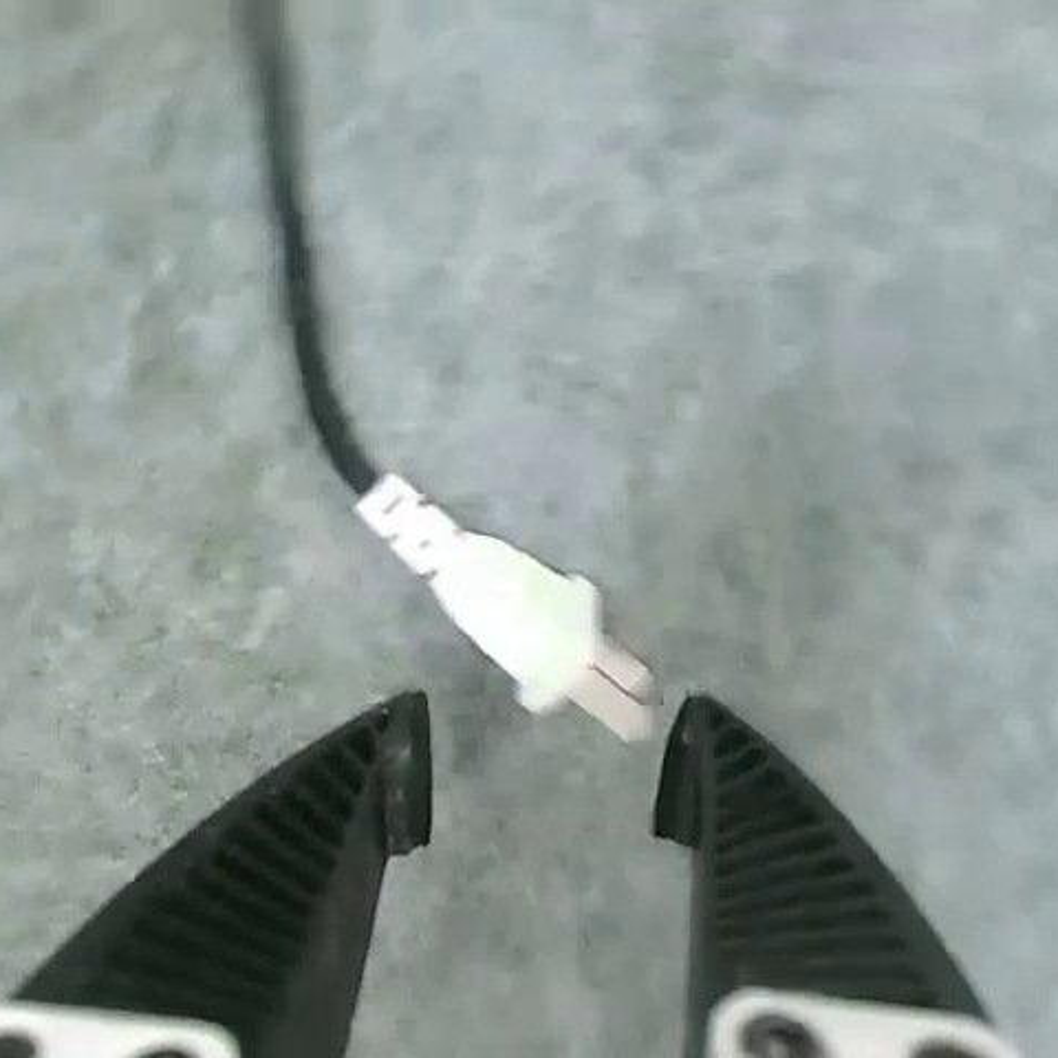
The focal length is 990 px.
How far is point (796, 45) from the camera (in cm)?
14.6
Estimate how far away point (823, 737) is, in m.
0.19
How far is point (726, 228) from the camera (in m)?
0.15
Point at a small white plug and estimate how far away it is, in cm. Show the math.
Location: (527, 616)
Endpoints: (475, 640), (556, 572)
Size in the image = sqrt((556 - 475)^2 + (640 - 572)^2) = 106 px
Physical size ≈ 1.7 cm
Depth = focal length * physical size / size in the image = 990 * 1.7 / 106 = 15.9 cm
